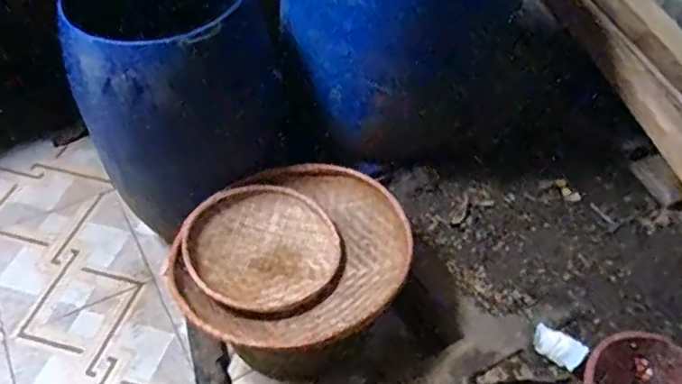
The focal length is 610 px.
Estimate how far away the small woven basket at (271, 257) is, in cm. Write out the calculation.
Endpoints: (181, 250), (342, 250)
Physical span ≈ 39.4 cm
Apparent span = 342 − 181 = 161 px
Depth = focal length × physical span ÷ apparent span = 610 × 39.4 ÷ 161 = 149.3 cm
